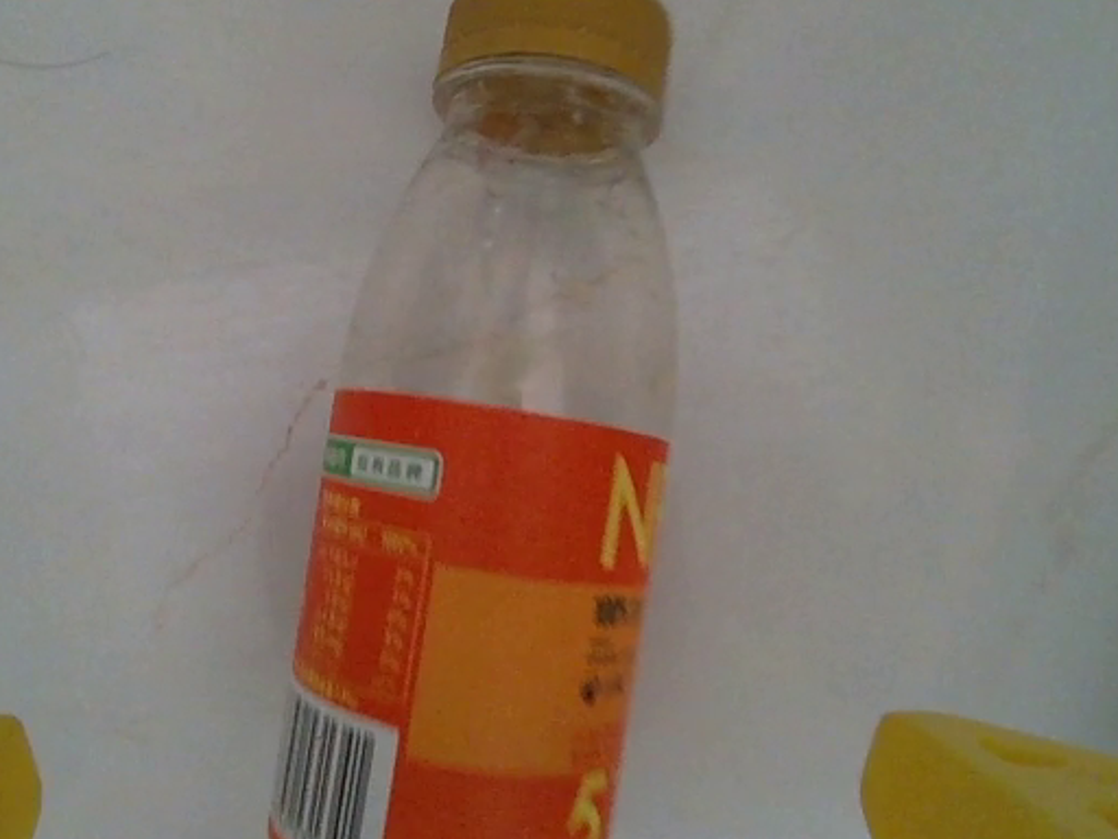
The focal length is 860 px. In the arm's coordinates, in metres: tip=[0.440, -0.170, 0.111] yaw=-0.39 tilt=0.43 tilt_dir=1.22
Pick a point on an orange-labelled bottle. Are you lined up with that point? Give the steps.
Orange-labelled bottle: pixel (490, 639)
Going straight down, the gripper lands at: (453, 678)
Error right in the image ≈ 0.005 m
Error up in the image ≈ 0.005 m
Image right, in the arm's axes = (cos(yaw), sin(yaw)) = (cos(-0.39), sin(-0.39)) = (0.925, -0.380)
Image up, in the arm's axes = (-sin(yaw), cos(yaw)) = (0.380, 0.925)
Move = error right × image right + error up × image up = 0.005 × (0.925, -0.380) + 0.005 × (0.380, 0.925) = (0.007, 0.003) m
Goal = tip + move = (0.440, -0.170) + (0.007, 0.003) = (0.447, -0.167) m
Distance to move = √(0.007² + 0.003²) = 0.008 m
Lined up (within 0.02 m)? 0.008 < 0.02, so yes
